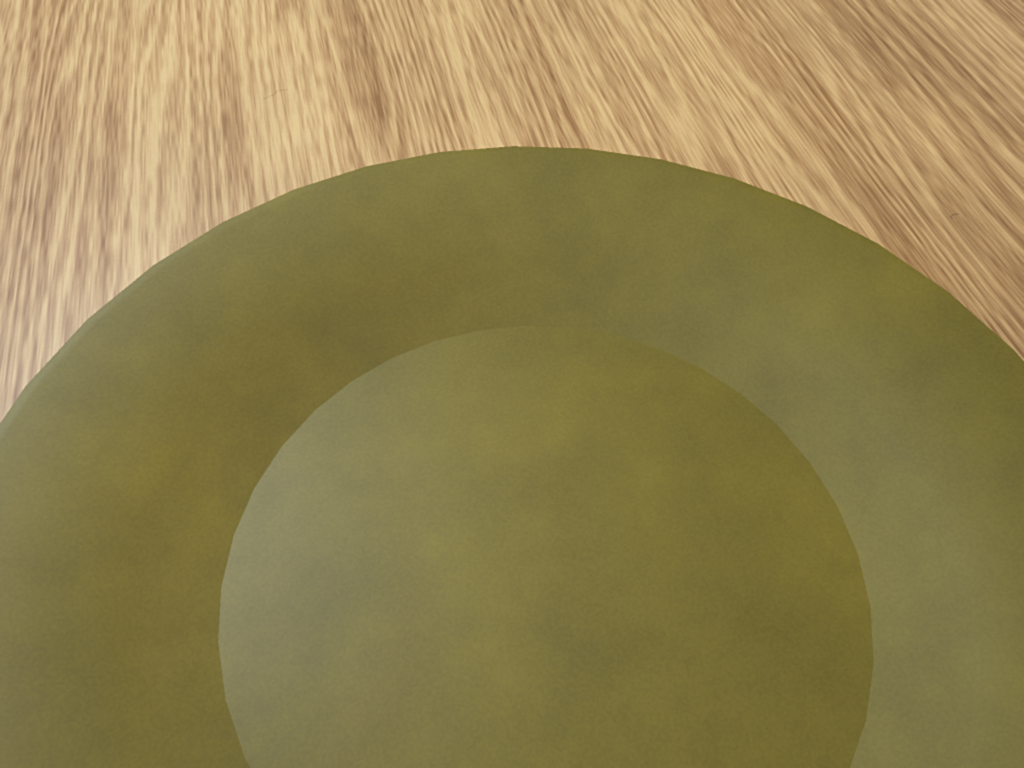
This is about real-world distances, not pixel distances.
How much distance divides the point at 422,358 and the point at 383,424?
24mm

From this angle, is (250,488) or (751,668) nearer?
(751,668)

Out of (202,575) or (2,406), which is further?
(2,406)

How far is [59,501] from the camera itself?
7.53 inches

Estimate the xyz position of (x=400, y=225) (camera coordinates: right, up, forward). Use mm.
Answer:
(-33, 47, 248)

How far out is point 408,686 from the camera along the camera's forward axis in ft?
0.596

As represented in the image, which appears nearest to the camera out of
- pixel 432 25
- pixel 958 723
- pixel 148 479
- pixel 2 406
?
pixel 958 723

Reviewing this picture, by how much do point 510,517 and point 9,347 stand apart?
154mm

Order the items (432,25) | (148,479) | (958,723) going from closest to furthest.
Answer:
(958,723), (148,479), (432,25)

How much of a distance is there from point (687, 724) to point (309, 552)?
9.4 cm

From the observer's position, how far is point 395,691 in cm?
18.1

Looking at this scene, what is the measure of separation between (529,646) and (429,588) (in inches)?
1.06

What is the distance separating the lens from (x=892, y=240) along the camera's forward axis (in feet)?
0.896

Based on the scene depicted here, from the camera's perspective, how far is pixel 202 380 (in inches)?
8.60

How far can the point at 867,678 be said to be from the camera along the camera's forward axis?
18.5 centimetres

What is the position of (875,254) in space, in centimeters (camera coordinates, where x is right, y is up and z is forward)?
(10.2, 3.6, 23.5)

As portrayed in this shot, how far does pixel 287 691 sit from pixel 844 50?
0.315 m

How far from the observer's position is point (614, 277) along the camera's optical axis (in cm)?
24.8

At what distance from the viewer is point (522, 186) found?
25.5cm

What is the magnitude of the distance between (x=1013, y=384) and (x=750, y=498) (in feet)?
0.236

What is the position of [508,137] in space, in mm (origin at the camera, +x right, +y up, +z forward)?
(-1, 89, 301)

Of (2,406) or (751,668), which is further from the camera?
(2,406)

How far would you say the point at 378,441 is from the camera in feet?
0.717
